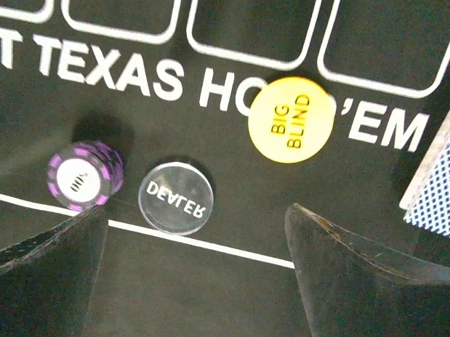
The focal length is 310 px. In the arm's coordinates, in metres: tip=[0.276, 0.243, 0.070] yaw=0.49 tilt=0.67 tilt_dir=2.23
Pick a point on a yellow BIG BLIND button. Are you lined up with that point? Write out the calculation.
Yellow BIG BLIND button: pixel (292, 107)
Going straight down, the gripper lands at: (207, 181)
Offset right in the picture ≈ 0.052 m
Offset up in the picture ≈ 0.048 m
Picture right, in the arm's axes = (cos(yaw), sin(yaw)) = (cos(0.49), sin(0.49)) = (0.882, 0.471)
Picture up, in the arm's axes = (-sin(yaw), cos(yaw)) = (-0.471, 0.882)
Move = offset right × picture right + offset up × picture up = 0.052 × (0.882, 0.471) + 0.048 × (-0.471, 0.882) = (0.023, 0.067) m
Target = tip + move = (0.276, 0.243) + (0.023, 0.067) = (0.299, 0.310) m
Length of the move = √(0.023² + 0.067²) = 0.071 m
Lined up (within 0.02 m)? 0.071 ≥ 0.02, so no
